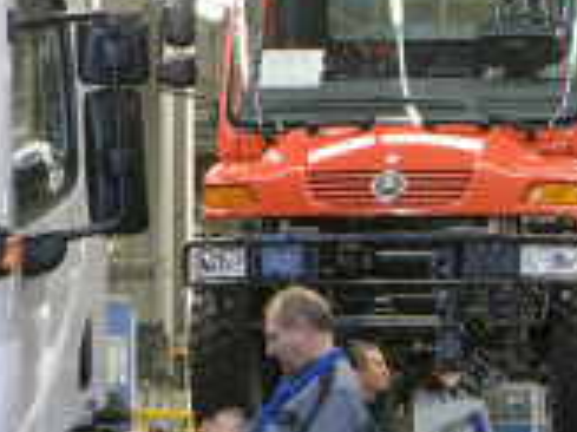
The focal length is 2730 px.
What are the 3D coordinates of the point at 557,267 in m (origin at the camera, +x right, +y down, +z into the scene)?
(1.15, 0.22, 11.94)

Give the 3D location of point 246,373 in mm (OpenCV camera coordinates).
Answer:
(-192, 715, 12422)

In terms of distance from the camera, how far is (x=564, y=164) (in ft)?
39.9

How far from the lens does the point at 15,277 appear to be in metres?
6.70

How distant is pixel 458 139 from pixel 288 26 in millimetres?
1084

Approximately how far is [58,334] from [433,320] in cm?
511

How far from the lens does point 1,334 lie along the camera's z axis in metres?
6.57

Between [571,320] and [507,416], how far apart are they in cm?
965

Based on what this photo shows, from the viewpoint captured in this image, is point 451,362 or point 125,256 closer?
point 451,362

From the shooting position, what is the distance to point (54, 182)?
23.8ft

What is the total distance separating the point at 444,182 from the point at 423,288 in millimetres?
474

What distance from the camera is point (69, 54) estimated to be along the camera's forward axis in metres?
7.36

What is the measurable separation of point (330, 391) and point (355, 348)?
146 inches

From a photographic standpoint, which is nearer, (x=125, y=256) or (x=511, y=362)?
(x=511, y=362)

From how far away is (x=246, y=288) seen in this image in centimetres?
1226

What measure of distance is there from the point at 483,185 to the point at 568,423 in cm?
116

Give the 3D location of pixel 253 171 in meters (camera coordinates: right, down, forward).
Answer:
(-0.16, -0.20, 12.22)

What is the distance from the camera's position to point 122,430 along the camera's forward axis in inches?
309

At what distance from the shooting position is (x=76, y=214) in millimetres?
7429

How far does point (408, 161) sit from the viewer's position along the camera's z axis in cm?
1207
